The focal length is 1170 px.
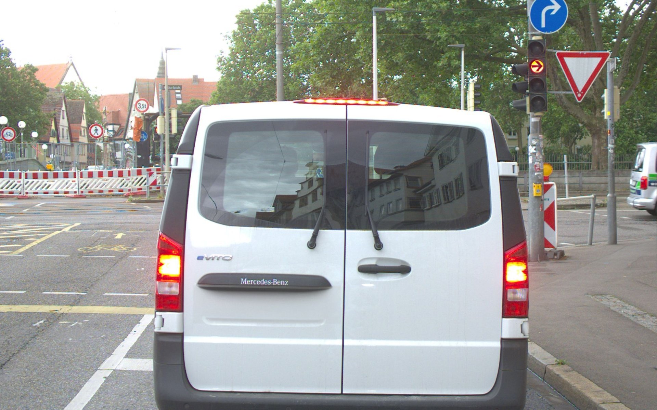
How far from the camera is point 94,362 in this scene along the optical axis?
9183mm

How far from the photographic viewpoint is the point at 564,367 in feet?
28.1

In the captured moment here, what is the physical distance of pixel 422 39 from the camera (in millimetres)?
50208

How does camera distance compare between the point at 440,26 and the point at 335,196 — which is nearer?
the point at 335,196

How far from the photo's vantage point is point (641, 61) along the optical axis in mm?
49173

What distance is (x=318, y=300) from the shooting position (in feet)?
17.9

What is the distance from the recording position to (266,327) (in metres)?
5.45

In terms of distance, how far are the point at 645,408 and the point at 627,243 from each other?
45.6 ft

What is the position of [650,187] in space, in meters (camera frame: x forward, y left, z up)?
(26.82, -7.42, 0.30)

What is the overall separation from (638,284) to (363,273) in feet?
32.6

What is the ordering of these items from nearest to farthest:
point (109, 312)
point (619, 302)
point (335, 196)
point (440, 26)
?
point (335, 196) → point (109, 312) → point (619, 302) → point (440, 26)

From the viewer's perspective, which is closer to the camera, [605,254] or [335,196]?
[335,196]

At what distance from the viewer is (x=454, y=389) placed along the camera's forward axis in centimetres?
551

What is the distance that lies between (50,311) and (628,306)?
611 centimetres

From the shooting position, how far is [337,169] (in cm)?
541

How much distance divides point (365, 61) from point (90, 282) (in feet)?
114

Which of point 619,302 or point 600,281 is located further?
point 600,281

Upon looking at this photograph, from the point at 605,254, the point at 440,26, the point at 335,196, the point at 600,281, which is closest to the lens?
the point at 335,196

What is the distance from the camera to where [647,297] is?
13315 mm

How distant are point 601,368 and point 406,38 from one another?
3856cm

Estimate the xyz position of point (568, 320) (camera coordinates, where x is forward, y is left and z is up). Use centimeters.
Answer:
(1120, -231, -114)

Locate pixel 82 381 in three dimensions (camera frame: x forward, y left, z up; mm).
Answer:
(8412, 1748, -1292)

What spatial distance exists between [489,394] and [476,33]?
37.7 m
